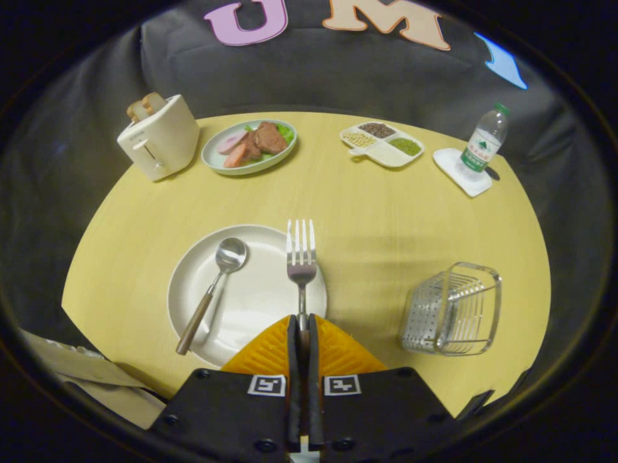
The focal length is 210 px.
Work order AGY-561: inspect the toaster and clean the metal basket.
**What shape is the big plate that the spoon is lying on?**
It is round.

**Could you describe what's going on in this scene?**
A gripper holds a fork over a plate with a spoon resting on it, on a pale wooden table. Around the table are a toaster with bread, a plate of food, a divided dish, a water bottle and a wire basket. Dark fabric with colorful letters hangs behind it all.

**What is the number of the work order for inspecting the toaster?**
The work order number is AGY-561.

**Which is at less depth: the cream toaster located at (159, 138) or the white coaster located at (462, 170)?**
The cream toaster

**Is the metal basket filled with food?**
No, the metal basket is empty.

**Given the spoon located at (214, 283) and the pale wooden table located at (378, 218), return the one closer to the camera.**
The spoon

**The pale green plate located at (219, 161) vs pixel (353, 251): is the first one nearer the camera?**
No

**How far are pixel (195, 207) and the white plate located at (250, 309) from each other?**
24.5 cm

